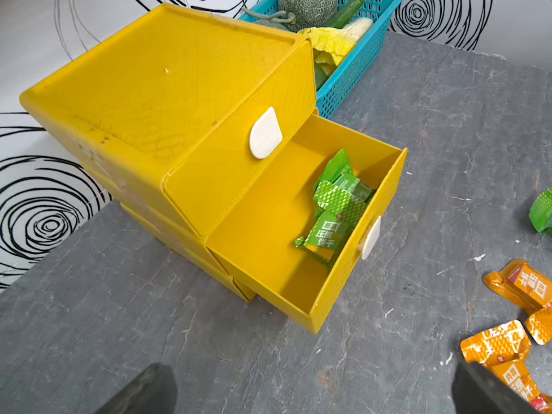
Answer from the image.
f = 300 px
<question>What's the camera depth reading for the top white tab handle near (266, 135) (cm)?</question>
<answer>26.2</answer>
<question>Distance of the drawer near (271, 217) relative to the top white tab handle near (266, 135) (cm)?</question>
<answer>10.9</answer>
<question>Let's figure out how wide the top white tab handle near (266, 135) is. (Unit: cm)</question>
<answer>3.6</answer>
